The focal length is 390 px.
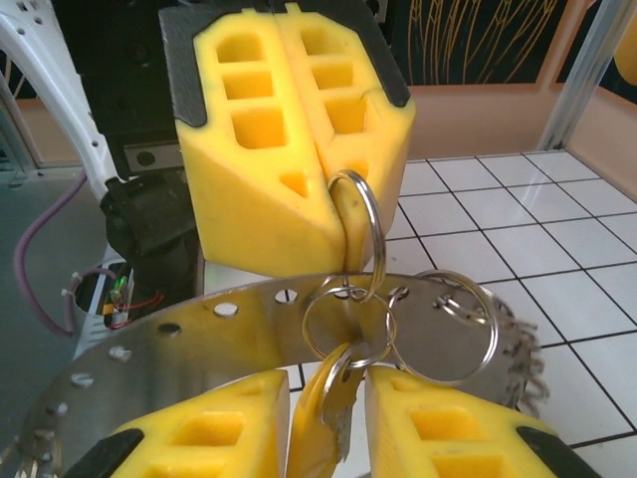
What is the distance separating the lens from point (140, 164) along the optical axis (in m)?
0.137

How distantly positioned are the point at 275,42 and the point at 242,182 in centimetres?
3.8

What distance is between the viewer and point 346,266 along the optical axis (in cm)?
7.3

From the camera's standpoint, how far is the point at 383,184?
7.5 cm

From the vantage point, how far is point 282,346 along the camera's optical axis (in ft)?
0.266

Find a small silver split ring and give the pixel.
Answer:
[360,224]

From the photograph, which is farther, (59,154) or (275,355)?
(59,154)

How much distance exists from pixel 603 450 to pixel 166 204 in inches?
18.41

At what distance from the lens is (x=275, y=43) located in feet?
0.288

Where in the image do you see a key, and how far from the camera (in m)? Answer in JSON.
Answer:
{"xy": [323, 428], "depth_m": 0.084}

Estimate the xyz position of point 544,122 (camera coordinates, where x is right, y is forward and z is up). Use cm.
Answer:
(47.9, 82.3, 25.4)

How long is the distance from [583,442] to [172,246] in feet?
1.437

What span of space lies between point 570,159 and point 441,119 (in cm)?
26.3

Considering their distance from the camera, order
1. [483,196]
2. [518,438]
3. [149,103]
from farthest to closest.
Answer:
[483,196]
[149,103]
[518,438]

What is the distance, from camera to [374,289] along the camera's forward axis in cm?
7.4

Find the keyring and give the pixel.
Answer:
(379, 239)

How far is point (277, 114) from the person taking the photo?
80 millimetres

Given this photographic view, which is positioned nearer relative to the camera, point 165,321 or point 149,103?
point 165,321

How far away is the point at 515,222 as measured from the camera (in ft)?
1.972

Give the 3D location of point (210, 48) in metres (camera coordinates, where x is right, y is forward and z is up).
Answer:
(-0.023, 0.084, 0.042)
